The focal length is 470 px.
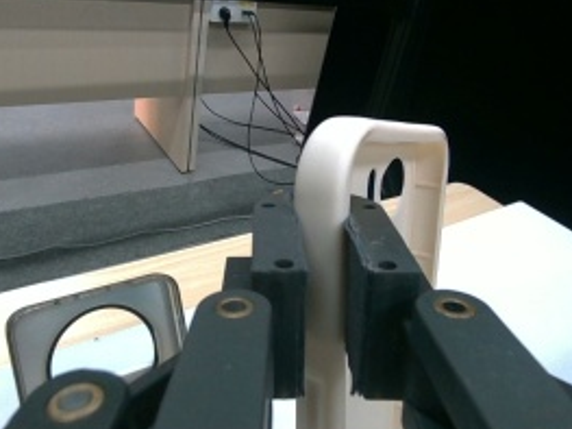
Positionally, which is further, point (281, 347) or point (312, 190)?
point (312, 190)

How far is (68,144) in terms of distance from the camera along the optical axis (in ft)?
6.272

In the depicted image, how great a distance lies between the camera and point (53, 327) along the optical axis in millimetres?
212

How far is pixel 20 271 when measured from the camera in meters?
1.317

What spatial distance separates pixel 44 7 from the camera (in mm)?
1310

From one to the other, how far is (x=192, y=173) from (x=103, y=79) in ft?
1.687

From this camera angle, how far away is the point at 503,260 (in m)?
0.552

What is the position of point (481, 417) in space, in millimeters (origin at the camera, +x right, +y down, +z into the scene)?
(21, 22, 51)

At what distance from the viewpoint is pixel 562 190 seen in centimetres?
113.2

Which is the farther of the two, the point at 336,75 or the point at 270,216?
the point at 336,75

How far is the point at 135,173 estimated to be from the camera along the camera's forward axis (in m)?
1.822

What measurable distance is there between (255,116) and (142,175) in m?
0.777

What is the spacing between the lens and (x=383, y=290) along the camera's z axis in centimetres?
7.8

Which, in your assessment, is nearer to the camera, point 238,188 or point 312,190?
point 312,190

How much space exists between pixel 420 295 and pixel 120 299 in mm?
187

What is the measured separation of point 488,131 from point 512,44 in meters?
0.226

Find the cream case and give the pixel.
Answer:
(381, 184)

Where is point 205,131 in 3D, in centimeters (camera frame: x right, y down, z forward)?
(-38.0, -39.0, 220.8)
